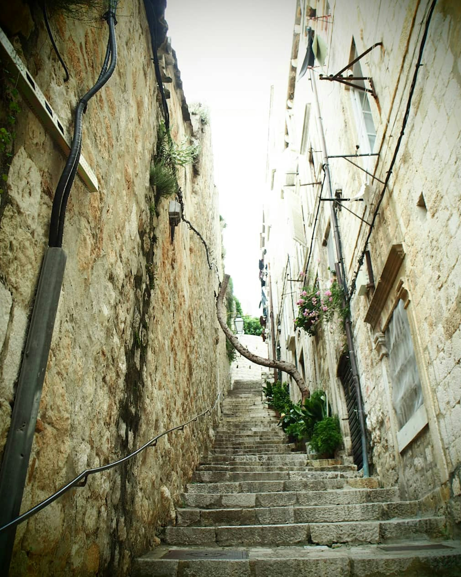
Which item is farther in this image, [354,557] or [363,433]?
[363,433]

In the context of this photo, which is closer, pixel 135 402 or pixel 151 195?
pixel 135 402

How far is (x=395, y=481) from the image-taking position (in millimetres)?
4890

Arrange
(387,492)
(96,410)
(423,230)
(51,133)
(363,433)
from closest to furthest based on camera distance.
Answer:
(51,133) → (96,410) → (423,230) → (387,492) → (363,433)

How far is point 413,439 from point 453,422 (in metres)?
1.03

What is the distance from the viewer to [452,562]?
9.43 ft

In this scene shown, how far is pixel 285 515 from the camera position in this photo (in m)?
4.18

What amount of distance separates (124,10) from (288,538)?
4.96 meters

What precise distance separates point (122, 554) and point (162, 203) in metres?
3.58

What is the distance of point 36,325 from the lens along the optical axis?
5.93 ft

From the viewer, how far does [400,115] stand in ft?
14.5

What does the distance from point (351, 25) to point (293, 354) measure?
10.1 metres

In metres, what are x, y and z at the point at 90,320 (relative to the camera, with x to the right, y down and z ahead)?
(-0.84, 0.19, 2.54)

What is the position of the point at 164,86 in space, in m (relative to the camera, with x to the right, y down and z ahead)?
(-0.87, -2.63, 5.50)

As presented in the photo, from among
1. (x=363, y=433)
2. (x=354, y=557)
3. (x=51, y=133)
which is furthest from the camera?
(x=363, y=433)

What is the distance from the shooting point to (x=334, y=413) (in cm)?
755

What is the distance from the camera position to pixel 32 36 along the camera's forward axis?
1.98 meters

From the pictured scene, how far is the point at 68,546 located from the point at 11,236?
152 cm

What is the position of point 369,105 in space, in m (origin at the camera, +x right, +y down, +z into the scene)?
(1.98, -2.60, 6.00)

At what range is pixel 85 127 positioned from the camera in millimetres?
2618

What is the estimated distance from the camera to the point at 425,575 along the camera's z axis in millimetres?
2855

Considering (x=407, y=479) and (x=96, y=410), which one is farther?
(x=407, y=479)

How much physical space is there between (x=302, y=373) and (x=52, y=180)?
11.2m
